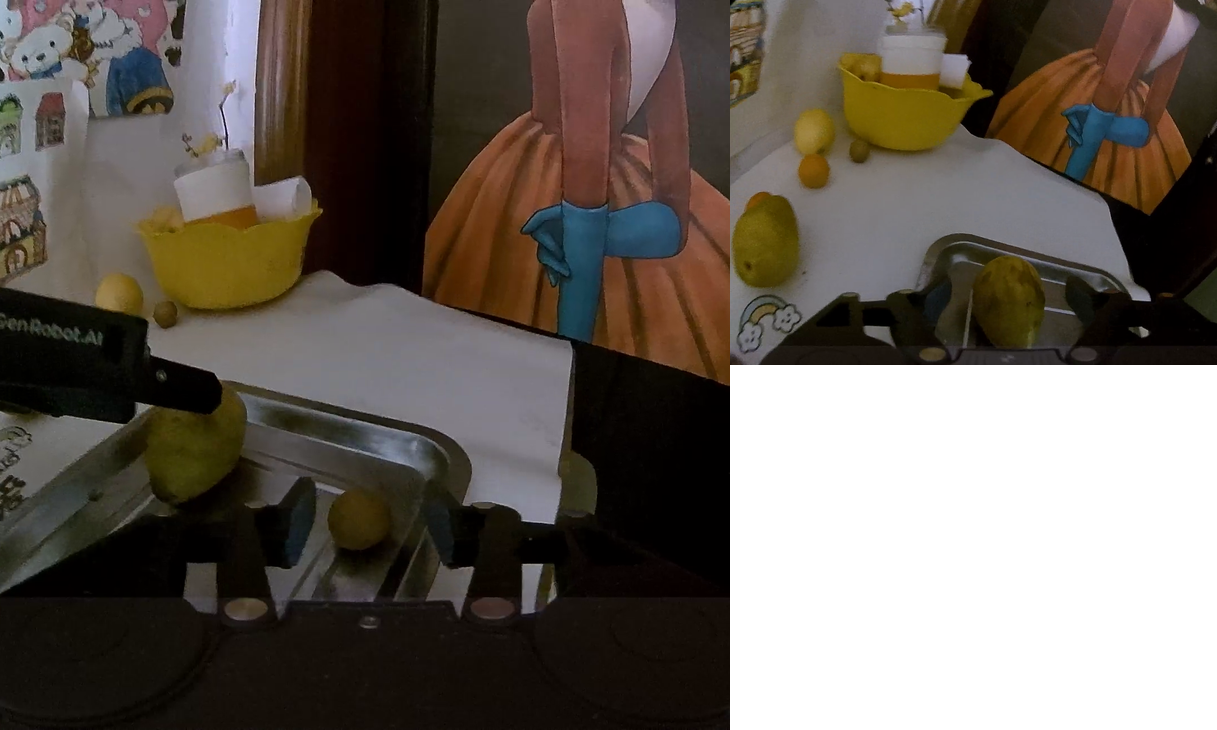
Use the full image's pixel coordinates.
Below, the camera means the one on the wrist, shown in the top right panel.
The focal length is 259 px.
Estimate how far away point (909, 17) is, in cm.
26.1
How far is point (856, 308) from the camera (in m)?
0.080
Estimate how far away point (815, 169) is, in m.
0.193
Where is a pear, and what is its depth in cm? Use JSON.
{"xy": [1010, 303], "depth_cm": 15.6}
